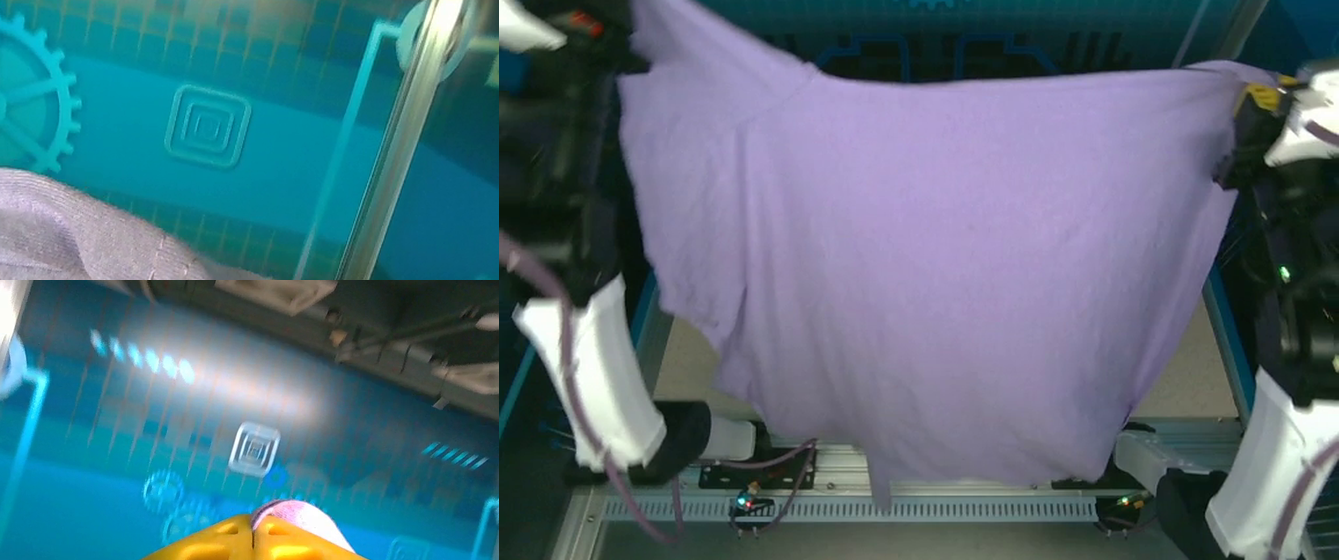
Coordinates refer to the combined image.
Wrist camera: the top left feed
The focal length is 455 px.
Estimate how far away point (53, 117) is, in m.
0.662
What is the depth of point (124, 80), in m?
0.651
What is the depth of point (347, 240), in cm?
71.1
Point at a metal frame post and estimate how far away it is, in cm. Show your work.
Location: (411, 136)
Edge pixels: (400, 88), (433, 99)
Span in the image = sqrt((433 - 400)**2 + (99 - 88)**2) = 35 px
Actual span ~ 4.7 cm
Distance = focal length * actual span / span in the image = 455 * 4.7 / 35 = 61.1 cm
